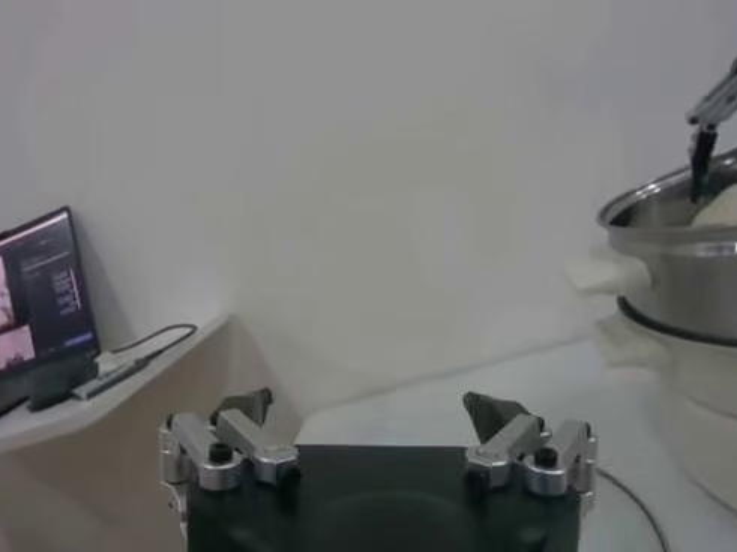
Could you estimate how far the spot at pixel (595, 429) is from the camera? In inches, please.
About 19.8 inches.
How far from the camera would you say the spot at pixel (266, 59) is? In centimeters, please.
The camera is 68.8 centimeters from the spot at pixel (266, 59).
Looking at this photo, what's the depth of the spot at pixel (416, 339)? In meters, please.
I'd estimate 0.738 meters.
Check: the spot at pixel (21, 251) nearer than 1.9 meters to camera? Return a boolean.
True
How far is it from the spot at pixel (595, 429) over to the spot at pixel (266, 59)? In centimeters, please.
Approximately 61.9 centimeters.
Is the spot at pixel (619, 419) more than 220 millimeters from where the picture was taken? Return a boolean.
True
